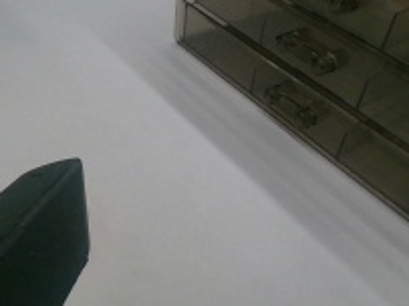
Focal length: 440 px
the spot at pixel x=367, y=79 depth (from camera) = 8 inches.
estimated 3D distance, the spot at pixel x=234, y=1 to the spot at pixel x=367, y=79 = 4 inches.
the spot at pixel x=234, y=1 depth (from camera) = 10 inches.
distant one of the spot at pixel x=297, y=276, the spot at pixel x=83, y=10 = The spot at pixel x=83, y=10.
